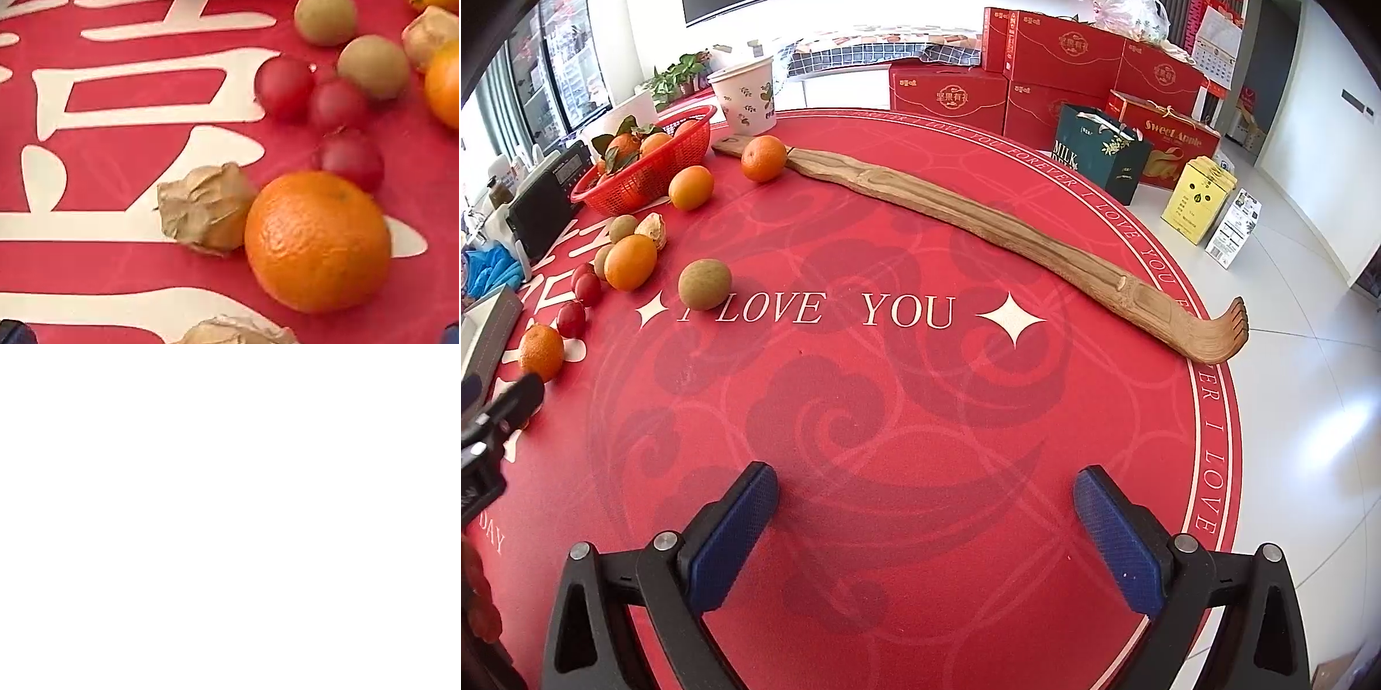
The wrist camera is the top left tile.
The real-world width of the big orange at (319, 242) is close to 3.4 centimetres.
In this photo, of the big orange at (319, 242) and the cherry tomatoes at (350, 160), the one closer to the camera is the big orange.
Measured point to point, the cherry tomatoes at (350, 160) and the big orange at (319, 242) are 4.0 centimetres apart.
